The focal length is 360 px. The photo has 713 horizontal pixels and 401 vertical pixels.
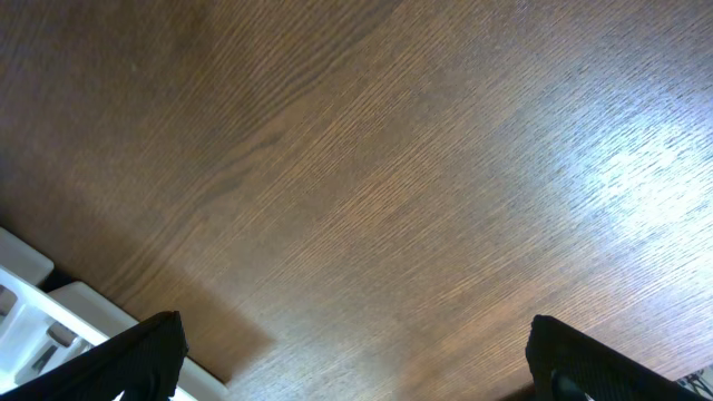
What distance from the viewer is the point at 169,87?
25.7 centimetres

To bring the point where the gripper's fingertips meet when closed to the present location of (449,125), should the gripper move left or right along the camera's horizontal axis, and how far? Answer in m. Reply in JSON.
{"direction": "right", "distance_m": 0.066}

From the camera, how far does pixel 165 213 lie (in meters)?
0.30

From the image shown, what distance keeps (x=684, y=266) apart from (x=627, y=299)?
0.04m

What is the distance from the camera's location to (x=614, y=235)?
263 millimetres

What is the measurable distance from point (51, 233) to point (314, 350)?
10.26 inches

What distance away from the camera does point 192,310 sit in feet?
1.11

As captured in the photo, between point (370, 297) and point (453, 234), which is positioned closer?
point (453, 234)

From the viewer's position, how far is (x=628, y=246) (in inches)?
10.46

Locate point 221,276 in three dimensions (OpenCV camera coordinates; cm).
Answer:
(-11.7, 6.9, 31.9)

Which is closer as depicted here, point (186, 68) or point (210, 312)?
point (186, 68)

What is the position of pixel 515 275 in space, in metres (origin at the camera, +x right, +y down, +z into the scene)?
(0.129, 0.061, 0.286)

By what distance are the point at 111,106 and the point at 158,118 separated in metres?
0.04

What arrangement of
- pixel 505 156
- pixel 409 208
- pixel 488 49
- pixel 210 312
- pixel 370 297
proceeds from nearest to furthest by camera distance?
pixel 488 49
pixel 505 156
pixel 409 208
pixel 370 297
pixel 210 312

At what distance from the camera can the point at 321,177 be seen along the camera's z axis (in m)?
0.27

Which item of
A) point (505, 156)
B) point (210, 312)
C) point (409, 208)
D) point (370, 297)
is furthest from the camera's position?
point (210, 312)

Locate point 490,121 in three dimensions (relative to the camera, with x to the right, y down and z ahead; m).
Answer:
(0.092, -0.052, 0.242)

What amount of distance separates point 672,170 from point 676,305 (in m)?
0.12

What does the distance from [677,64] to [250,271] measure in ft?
1.09

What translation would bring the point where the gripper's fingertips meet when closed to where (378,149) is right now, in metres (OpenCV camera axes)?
(0.018, -0.070, 0.163)

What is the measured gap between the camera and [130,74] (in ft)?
0.84

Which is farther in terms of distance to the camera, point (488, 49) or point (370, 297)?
point (370, 297)

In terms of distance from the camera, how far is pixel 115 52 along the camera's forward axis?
0.826 feet

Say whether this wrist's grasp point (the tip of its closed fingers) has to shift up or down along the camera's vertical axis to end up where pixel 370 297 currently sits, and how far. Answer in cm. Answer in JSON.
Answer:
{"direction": "down", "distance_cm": 5.0}

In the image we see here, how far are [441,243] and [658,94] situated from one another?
16.8 cm

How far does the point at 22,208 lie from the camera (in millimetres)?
315

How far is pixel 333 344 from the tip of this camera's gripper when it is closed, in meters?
0.26
